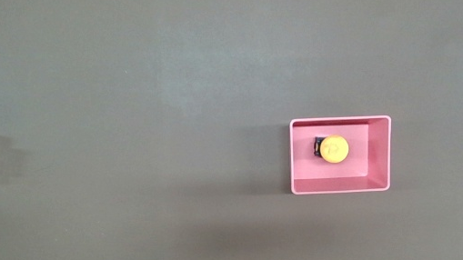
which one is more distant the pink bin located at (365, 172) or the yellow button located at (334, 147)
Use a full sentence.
As for the pink bin located at (365, 172) and the yellow button located at (334, 147), the farther away is the pink bin.

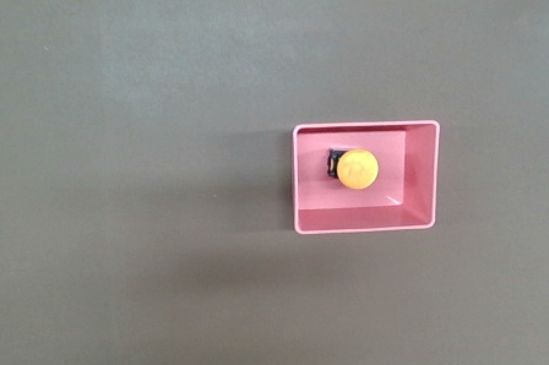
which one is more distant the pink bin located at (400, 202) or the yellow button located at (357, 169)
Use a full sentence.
As for the pink bin located at (400, 202) and the yellow button located at (357, 169), the farther away is the pink bin.

